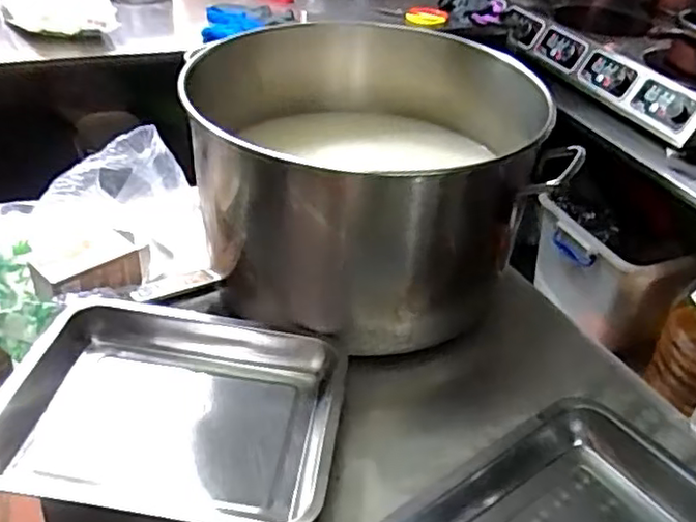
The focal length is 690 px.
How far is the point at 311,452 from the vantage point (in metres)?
0.652

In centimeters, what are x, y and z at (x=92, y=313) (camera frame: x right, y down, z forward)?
(-26.3, 5.4, 71.9)

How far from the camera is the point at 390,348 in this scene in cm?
74.4

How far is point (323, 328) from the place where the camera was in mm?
733

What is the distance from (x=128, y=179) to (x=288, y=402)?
34.5cm

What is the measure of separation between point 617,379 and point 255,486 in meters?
0.404

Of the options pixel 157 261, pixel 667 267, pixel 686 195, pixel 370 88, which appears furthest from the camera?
pixel 667 267

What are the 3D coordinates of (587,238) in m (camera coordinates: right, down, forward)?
(0.631, -0.059, 1.785)

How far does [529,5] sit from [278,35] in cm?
155.2

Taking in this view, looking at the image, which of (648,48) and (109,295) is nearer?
(109,295)

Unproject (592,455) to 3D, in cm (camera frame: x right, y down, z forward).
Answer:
(23.4, 18.6, 65.3)

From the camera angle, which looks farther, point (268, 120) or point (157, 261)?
point (268, 120)

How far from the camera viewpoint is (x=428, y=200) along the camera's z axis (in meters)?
0.653

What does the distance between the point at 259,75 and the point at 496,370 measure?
20.30 inches

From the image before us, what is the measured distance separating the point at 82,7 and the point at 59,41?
0.313ft

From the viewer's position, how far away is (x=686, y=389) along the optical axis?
151.6cm

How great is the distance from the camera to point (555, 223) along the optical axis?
1840mm

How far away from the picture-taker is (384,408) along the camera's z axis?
0.688 m

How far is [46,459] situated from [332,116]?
0.592 meters

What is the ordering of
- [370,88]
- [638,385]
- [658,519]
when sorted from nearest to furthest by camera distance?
[658,519]
[638,385]
[370,88]

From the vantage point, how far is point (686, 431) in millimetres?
692

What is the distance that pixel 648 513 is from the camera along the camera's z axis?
612 mm

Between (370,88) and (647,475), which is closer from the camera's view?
(647,475)
